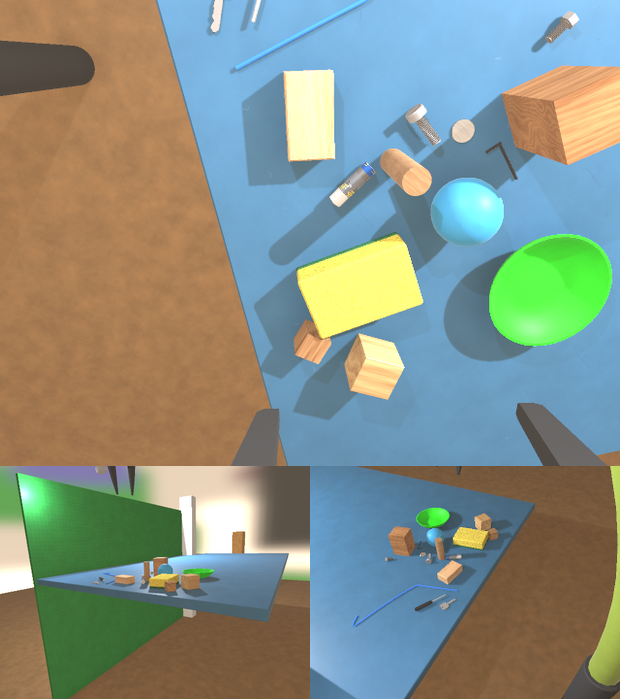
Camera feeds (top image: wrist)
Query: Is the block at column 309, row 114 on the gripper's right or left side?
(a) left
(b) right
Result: a
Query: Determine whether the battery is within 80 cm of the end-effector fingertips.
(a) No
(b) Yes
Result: b
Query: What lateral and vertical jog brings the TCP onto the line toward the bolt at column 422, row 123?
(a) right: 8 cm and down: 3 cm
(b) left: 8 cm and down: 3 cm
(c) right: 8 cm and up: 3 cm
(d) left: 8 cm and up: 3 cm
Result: c
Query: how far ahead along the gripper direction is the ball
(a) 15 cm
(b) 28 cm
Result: b
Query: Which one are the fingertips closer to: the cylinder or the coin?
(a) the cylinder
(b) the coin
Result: a
